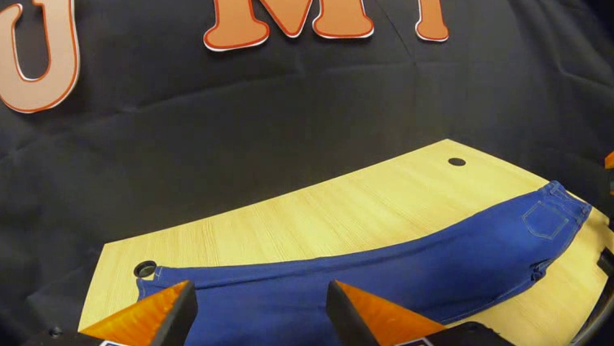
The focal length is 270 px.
### Along the viewing direction, how far away is the cuffs at (161, 280)?
[A] 384 mm
[B] 221 mm
[C] 128 mm
[D] 665 mm
[A] 384 mm

### Please report the distance between the lens and pixel (97, 73).
[A] 310 mm
[B] 443 mm
[C] 216 mm
[A] 310 mm

### Estimate depth: pixel (95, 316).
[A] 287 mm
[B] 571 mm
[A] 287 mm

